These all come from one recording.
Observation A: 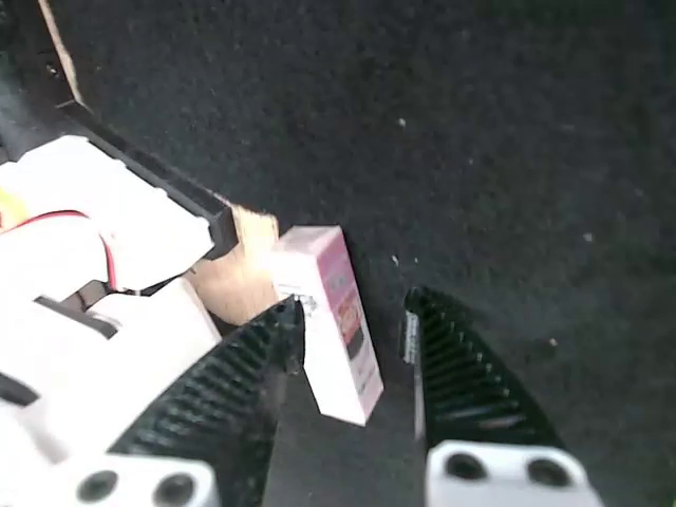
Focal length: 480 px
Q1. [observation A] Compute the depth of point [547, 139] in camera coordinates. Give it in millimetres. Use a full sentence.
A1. From the lens, point [547, 139] is about 97 mm away.

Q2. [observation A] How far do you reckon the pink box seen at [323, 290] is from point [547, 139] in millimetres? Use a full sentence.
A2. The distance of the pink box seen at [323, 290] from point [547, 139] is about 61 mm.

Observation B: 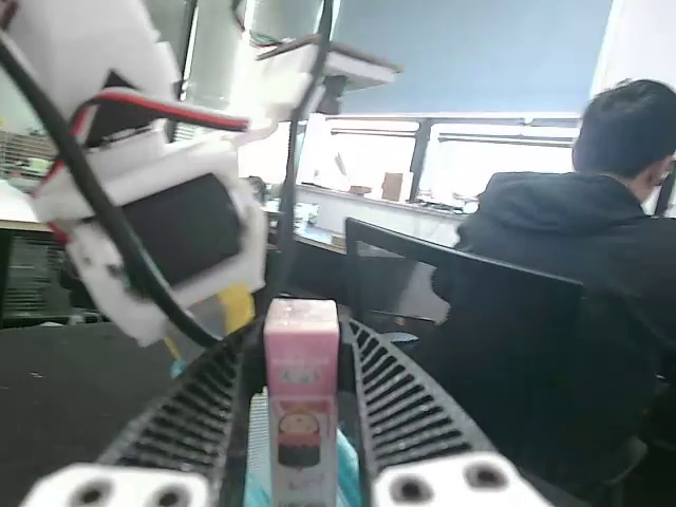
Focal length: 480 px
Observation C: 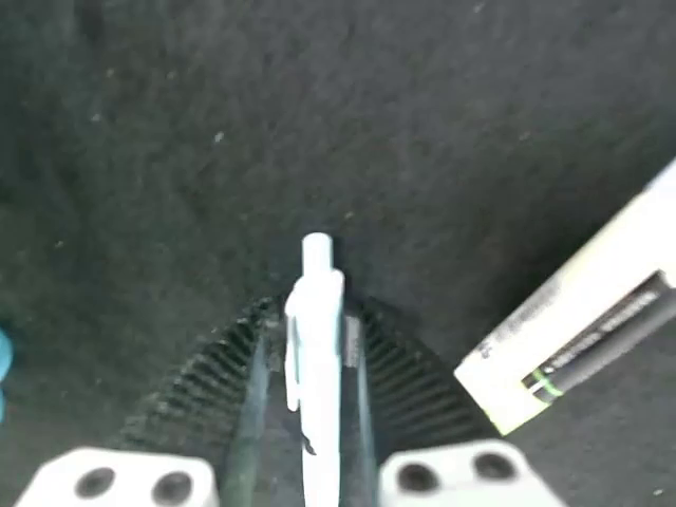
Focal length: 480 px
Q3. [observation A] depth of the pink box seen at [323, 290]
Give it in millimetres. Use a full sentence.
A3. Relative to the camera, the pink box seen at [323, 290] sits at a depth of 121 mm.

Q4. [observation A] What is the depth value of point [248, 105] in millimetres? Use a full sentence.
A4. The picture puts point [248, 105] at a depth of 120 mm.

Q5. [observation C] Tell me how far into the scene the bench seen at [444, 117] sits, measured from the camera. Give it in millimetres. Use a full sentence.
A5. The scene depth at the bench seen at [444, 117] is 94 mm.

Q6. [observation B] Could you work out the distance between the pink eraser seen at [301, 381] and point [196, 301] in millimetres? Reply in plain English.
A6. Straight-line distance, the pink eraser seen at [301, 381] to point [196, 301]: 37 mm.

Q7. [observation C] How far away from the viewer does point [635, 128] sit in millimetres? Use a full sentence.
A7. The depth of point [635, 128] is 92 mm.

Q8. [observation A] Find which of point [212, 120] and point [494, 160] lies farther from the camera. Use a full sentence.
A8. When point [212, 120] and point [494, 160] are compared by camera distance, the farther is point [212, 120].

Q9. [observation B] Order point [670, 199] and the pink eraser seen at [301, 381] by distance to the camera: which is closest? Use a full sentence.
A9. Between point [670, 199] and the pink eraser seen at [301, 381], the one closer to the camera is the pink eraser seen at [301, 381].

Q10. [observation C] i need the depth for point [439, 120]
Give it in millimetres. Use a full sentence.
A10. Looking through the camera, point [439, 120] is about 94 mm away.

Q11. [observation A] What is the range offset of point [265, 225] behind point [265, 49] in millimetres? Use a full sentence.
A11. The additional distance from the camera to point [265, 225], beyond point [265, 49], is 32 mm.

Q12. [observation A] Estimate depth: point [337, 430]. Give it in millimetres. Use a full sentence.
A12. The z-distance from the camera to point [337, 430] is 181 mm.

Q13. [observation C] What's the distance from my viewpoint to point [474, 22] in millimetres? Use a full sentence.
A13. From where the picture was taken, point [474, 22] is about 85 mm away.

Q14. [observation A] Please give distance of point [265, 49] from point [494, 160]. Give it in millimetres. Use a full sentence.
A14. The segment joining point [265, 49] and point [494, 160] has a length of 58 mm.

